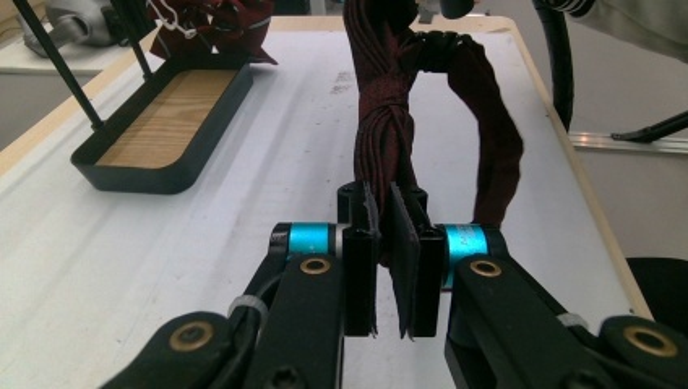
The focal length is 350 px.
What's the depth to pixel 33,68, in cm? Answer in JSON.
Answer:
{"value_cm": 183.3}
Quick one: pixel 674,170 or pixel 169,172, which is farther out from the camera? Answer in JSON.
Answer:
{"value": "pixel 674,170"}
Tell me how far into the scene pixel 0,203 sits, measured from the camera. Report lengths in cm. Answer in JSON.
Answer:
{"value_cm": 29.7}
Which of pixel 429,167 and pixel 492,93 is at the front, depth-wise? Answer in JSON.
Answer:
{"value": "pixel 492,93"}
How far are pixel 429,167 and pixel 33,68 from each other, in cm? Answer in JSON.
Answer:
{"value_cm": 237.6}
